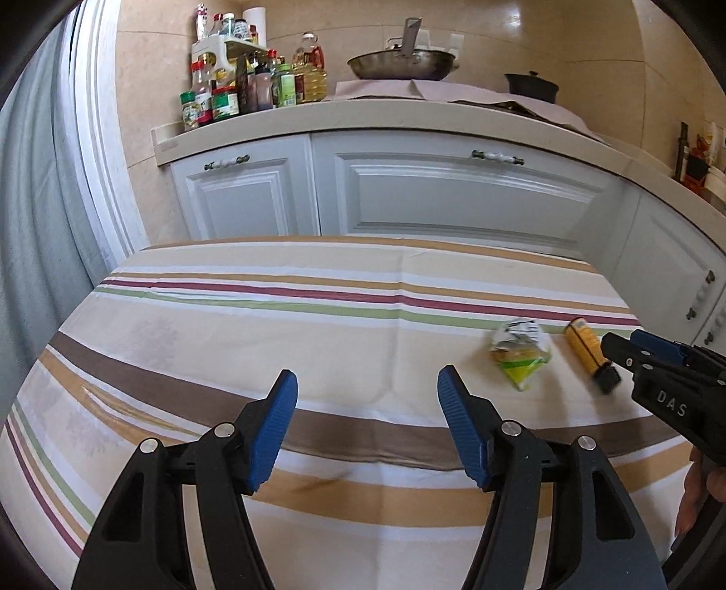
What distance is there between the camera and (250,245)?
34.2 cm

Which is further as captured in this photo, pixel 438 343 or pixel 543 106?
pixel 543 106

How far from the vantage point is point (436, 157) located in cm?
51.2

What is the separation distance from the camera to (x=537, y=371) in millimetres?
181

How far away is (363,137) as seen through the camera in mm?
495

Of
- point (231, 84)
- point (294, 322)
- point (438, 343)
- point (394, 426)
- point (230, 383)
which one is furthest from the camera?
point (231, 84)

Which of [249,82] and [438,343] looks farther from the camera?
[249,82]

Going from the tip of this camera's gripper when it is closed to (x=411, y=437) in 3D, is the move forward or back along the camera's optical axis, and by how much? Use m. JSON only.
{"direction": "forward", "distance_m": 0.020}

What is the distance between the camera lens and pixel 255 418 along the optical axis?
82mm

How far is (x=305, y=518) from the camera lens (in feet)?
0.369

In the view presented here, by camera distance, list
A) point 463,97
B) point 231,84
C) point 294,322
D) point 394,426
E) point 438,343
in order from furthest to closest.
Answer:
point 231,84
point 463,97
point 294,322
point 438,343
point 394,426

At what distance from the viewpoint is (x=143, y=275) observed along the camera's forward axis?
1.006 ft

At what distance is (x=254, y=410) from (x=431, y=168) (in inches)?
22.76

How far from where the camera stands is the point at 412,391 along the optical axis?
17.6 centimetres

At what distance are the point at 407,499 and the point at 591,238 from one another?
80.6 cm

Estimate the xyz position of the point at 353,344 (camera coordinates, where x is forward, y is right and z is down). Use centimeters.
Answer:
(20.9, -1.0, 3.0)

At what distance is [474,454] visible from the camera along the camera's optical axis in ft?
0.237

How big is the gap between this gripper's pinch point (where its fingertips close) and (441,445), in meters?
0.067

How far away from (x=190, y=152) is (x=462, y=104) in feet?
2.071

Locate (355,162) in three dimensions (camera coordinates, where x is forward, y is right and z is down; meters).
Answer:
(0.536, -0.023, -0.302)

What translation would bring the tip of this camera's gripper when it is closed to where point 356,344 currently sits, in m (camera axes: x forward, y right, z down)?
(0.079, -0.007, -0.004)

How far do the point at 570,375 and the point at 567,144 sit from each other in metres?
0.557

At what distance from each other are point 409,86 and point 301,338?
66.3cm

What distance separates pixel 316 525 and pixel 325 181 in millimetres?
605

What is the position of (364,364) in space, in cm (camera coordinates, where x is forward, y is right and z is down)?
(19.5, -0.2, 4.2)

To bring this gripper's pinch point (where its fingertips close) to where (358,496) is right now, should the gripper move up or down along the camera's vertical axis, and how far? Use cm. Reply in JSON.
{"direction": "down", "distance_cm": 6.8}
